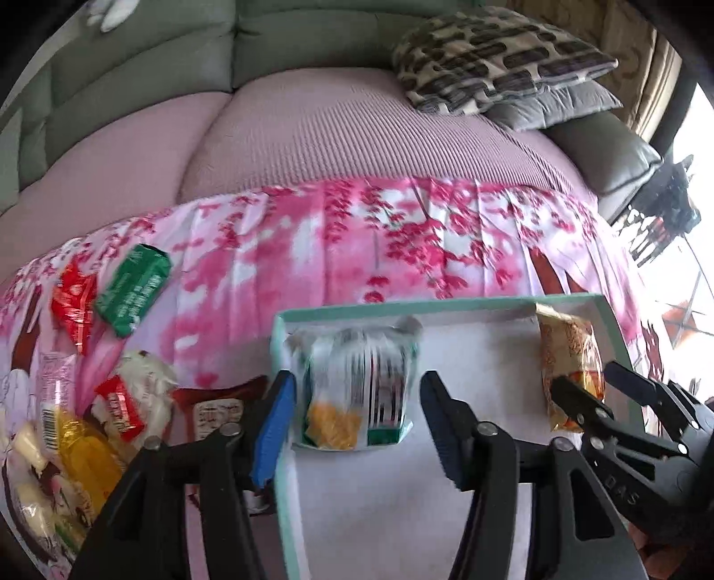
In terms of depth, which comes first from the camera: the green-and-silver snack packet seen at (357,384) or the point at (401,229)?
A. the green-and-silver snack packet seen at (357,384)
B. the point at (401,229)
A
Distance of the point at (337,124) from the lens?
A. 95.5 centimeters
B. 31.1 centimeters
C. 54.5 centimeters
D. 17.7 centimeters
B
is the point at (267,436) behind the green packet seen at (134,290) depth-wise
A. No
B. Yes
A
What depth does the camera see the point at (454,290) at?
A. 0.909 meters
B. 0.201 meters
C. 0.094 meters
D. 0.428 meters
B
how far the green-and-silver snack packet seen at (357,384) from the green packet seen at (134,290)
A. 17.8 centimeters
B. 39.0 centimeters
A
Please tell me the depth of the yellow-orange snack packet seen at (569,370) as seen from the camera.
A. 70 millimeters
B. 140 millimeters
B
